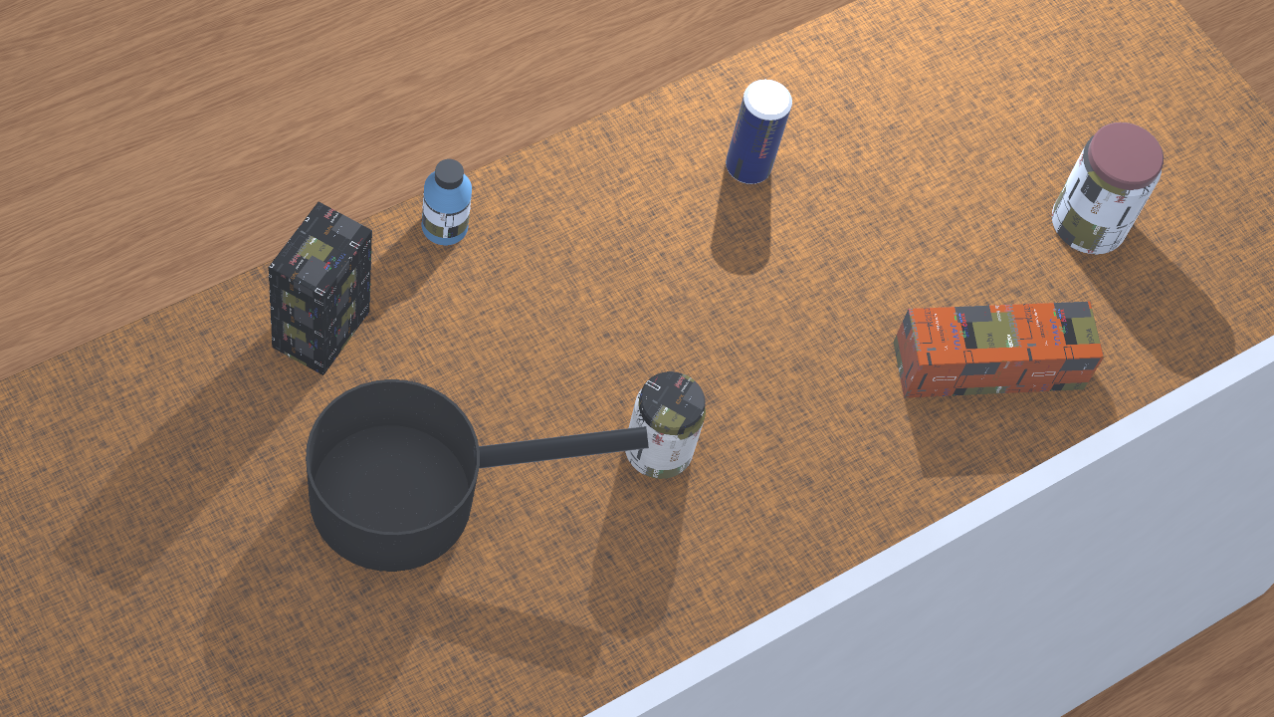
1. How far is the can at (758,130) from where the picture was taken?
7.9 feet or so.
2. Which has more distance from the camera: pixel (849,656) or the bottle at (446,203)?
Farther: the bottle at (446,203)
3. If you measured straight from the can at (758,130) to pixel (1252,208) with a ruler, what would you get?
About 2.0 feet.
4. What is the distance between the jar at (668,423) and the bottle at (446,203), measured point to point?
Close to 1.2 feet.
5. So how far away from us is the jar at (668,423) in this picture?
The jar at (668,423) sits about 7.3 feet away.
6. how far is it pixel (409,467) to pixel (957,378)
1.9 feet or so.
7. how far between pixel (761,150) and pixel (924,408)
They're about 1.1 feet apart.
